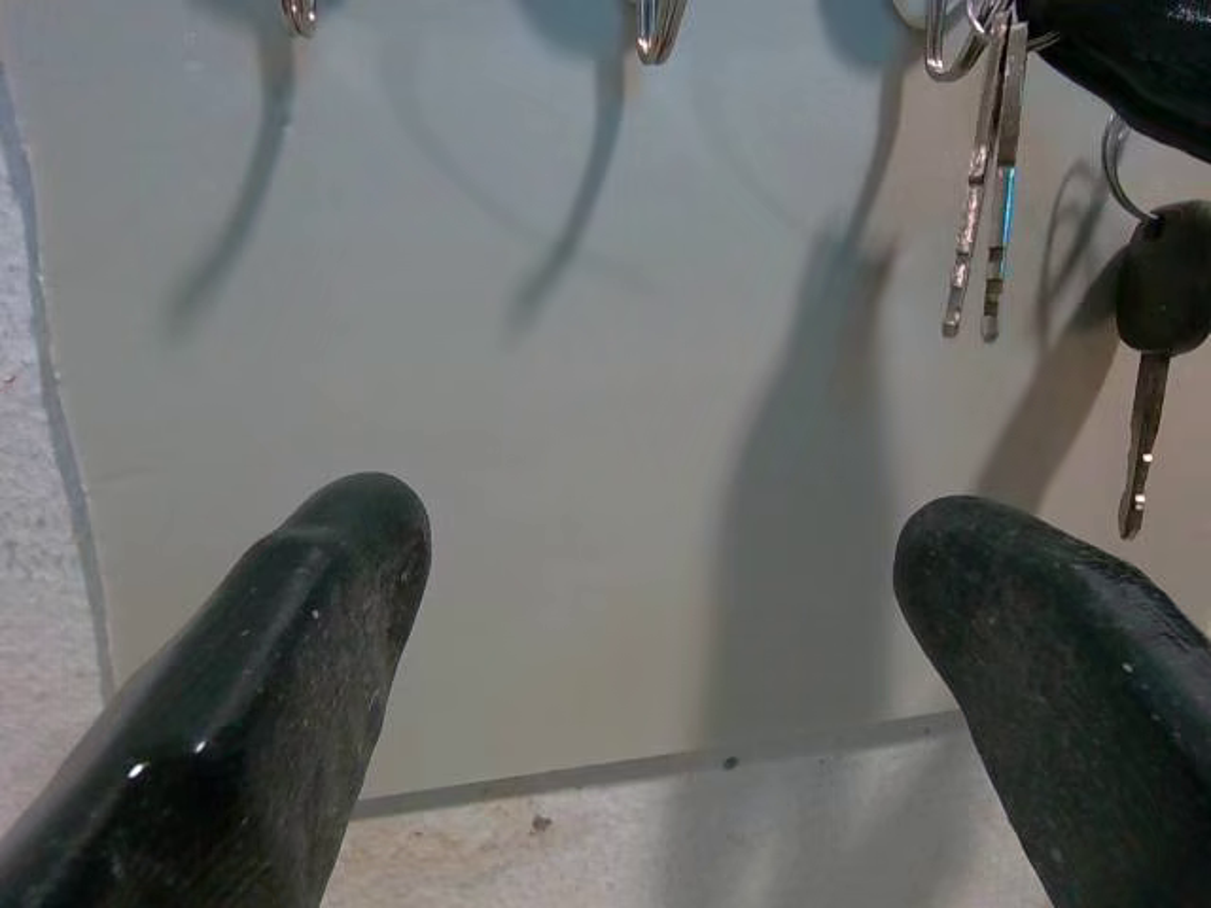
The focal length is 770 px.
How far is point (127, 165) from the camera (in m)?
0.134
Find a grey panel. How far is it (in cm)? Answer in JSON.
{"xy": [568, 379], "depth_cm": 16.1}
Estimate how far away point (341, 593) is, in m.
0.071
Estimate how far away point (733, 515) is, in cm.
18.0
